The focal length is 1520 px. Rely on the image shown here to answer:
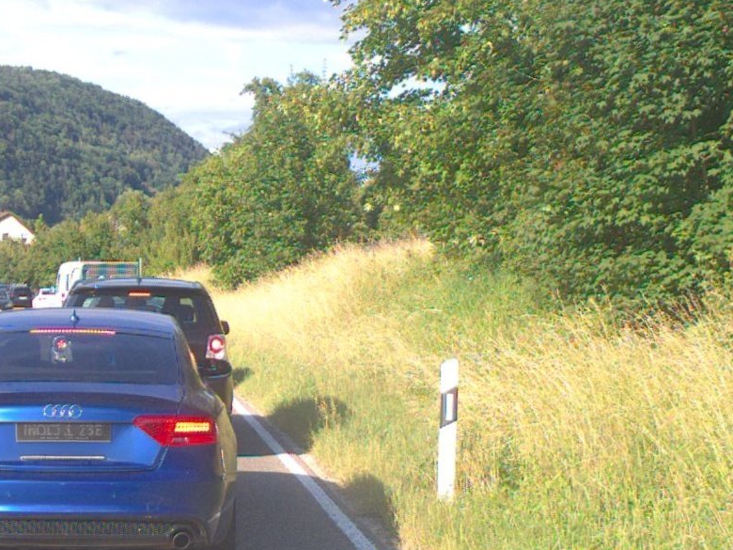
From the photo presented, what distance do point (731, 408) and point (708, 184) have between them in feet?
30.8

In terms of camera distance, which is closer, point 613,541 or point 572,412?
point 613,541

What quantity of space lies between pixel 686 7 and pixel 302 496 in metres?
9.47

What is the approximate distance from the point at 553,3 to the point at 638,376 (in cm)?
982

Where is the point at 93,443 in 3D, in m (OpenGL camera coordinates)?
(-1.38, -0.81, -7.56)

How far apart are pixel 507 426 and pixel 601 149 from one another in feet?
24.8

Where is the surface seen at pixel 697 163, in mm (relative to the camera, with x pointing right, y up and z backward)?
(3935, 1272, -18693)

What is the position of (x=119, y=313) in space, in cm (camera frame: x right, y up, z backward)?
(-144, -21, -877)

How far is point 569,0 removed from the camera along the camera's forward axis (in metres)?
21.1

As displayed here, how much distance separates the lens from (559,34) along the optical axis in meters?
19.0

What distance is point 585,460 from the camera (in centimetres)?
1098

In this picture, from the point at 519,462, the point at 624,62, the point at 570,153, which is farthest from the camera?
the point at 570,153

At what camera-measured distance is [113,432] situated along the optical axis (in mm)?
7567

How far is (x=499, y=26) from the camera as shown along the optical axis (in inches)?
923

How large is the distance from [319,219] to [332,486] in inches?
2057

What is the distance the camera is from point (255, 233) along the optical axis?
59861mm

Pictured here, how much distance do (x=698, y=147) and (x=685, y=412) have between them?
8344mm

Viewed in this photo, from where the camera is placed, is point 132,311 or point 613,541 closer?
point 613,541

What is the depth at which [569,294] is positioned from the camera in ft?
75.0

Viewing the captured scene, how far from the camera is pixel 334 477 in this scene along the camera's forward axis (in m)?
13.0

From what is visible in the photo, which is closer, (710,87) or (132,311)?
(132,311)

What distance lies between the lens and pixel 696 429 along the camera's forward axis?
10608 mm

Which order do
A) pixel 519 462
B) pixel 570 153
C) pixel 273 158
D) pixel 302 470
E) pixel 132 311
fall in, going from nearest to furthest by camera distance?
pixel 132 311
pixel 519 462
pixel 302 470
pixel 570 153
pixel 273 158
